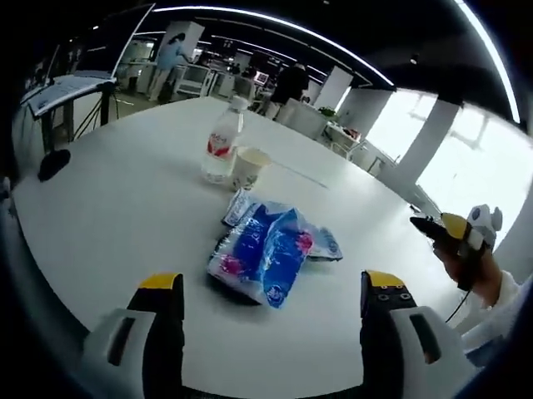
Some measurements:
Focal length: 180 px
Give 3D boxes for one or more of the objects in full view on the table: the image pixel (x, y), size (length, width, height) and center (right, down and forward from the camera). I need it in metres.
blue tissue pack: [261, 257]; [0.131, 0.110, 0.069]; [-0.003, 0.074, 0.227] m

